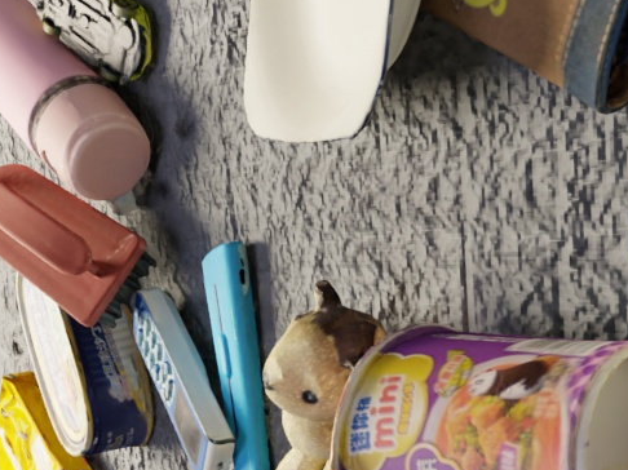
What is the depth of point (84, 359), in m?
0.779
